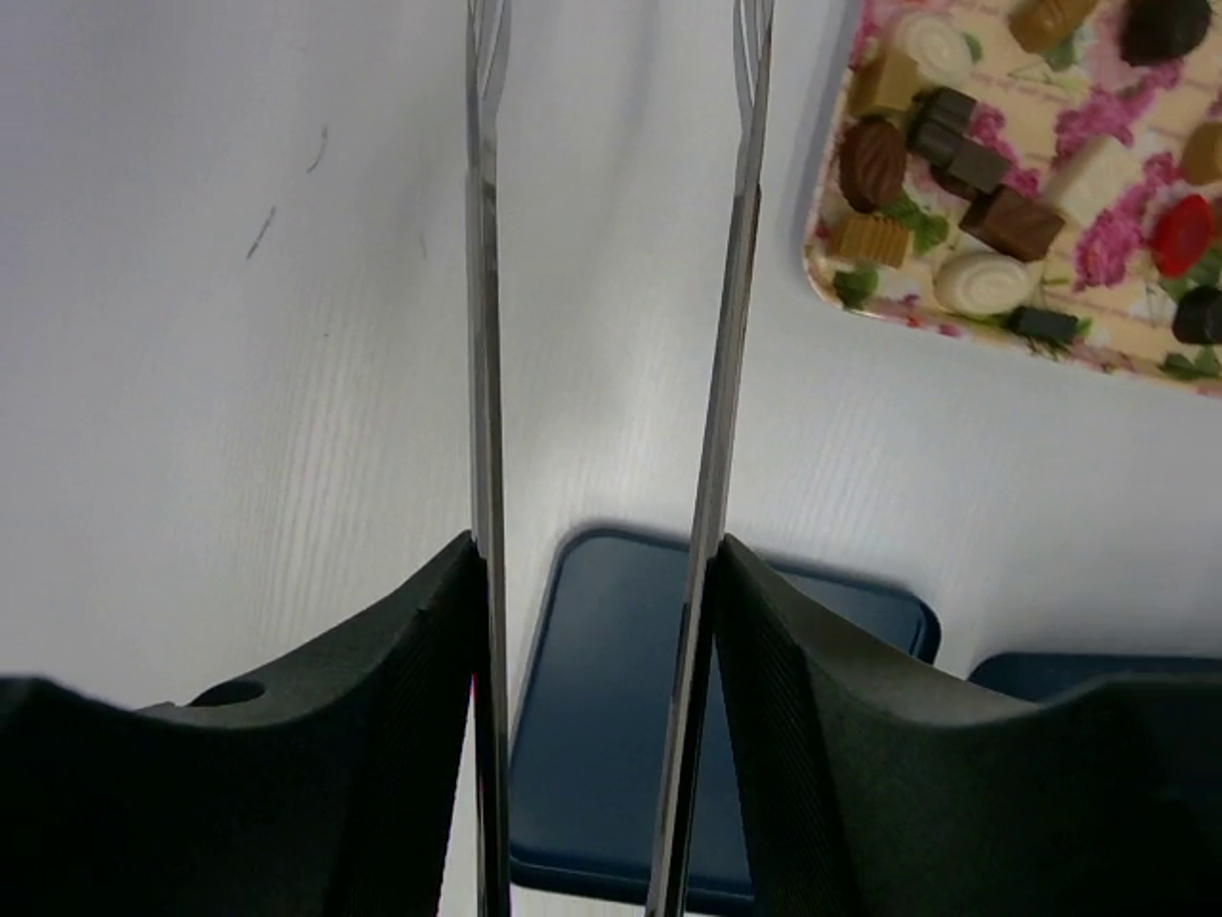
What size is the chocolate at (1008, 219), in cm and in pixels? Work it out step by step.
Actual span ≈ 3.6 cm
Opposite edges: (976, 200), (1052, 245)
Span in the image = √((1052 - 976)² + (245 - 200)²) = 88 px
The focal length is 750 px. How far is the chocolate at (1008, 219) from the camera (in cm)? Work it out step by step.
Distance = focal length · actual span / span in the image = 750 · 3.6 / 88 = 30.7 cm
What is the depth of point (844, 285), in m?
0.319
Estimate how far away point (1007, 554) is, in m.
0.354
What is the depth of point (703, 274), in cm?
31.6
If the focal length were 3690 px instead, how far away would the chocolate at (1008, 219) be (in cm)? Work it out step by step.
Distance = focal length · actual span / span in the image = 3690 · 3.6 / 88 = 151.0 cm
